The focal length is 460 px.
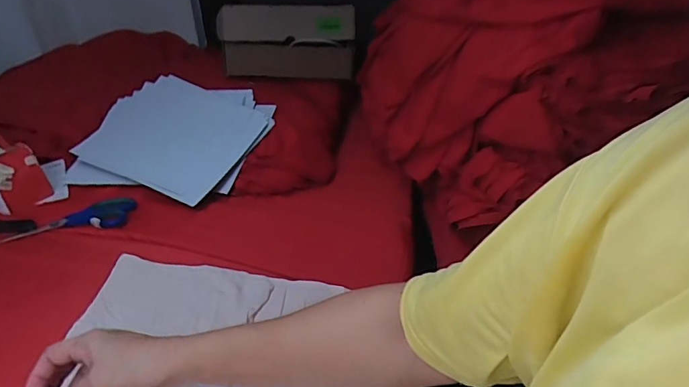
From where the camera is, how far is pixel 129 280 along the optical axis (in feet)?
1.858

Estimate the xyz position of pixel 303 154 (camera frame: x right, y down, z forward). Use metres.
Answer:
(-0.067, -0.064, 0.765)

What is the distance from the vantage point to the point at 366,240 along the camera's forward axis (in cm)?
71.0

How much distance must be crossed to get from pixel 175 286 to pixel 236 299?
8.0cm

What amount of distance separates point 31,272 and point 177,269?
19.5cm

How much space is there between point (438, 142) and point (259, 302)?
1.160ft

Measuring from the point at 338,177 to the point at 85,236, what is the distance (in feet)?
1.276

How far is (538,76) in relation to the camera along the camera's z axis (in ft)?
1.895

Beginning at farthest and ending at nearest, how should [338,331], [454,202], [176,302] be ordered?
[454,202] > [176,302] > [338,331]

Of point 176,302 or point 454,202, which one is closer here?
point 176,302

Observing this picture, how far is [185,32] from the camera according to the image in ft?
4.161

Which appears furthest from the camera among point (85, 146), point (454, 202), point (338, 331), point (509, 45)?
point (85, 146)

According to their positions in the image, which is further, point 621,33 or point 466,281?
point 621,33

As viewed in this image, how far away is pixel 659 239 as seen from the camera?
7.46 inches

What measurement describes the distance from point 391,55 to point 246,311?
19.39 inches

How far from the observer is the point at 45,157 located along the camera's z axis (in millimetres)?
818

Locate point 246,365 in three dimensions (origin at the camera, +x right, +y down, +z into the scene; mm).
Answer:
(-83, 147, 391)

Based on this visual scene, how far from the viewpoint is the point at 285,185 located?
2.462 feet

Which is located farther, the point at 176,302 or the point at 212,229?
the point at 212,229

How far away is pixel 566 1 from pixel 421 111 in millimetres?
228

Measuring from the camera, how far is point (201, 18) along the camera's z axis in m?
1.246

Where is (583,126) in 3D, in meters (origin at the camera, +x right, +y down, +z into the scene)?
(0.300, -0.084, 0.589)

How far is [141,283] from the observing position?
0.565m
